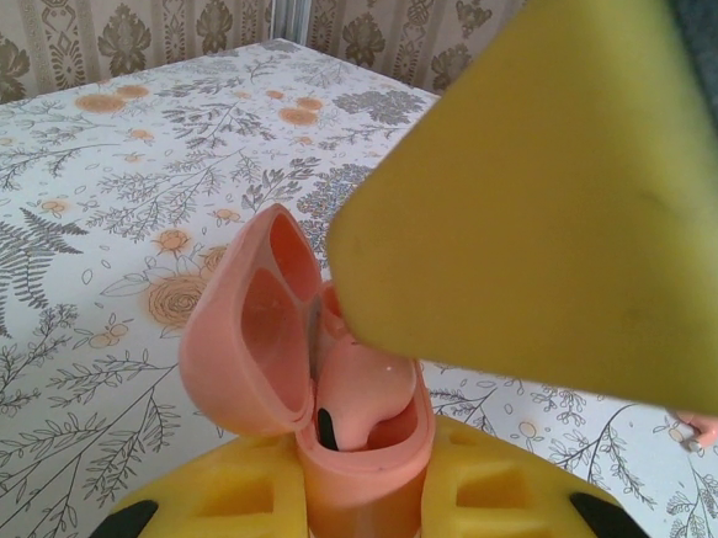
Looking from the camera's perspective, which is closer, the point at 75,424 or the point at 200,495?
the point at 200,495

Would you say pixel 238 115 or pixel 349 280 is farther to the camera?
pixel 238 115

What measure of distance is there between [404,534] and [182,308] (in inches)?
8.48

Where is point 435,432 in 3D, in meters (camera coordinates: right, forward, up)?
(0.012, 0.077, -0.026)

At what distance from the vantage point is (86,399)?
0.689ft

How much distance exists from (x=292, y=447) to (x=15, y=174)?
0.35m

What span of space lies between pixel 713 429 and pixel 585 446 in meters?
0.08

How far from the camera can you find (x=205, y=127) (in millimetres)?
431

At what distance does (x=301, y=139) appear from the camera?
1.476 ft

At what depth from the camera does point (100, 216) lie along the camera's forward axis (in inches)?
12.12

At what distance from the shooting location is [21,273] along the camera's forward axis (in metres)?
0.26

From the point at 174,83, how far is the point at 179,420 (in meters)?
0.40

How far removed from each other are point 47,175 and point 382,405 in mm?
352

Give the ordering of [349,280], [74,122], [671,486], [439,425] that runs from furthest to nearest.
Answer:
1. [74,122]
2. [671,486]
3. [439,425]
4. [349,280]

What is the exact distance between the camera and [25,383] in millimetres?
210

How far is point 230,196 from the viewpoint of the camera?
35.4 centimetres

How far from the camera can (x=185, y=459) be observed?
0.20 m

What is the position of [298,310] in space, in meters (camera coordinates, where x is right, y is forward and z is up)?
(-0.011, 0.087, -0.008)

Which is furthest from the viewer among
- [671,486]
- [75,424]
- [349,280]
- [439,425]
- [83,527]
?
[671,486]

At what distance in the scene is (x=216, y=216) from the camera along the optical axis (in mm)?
333

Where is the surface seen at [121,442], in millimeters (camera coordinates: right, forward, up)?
(-100, 199, -73)

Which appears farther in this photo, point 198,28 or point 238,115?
point 198,28

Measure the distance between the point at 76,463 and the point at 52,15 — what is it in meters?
0.41
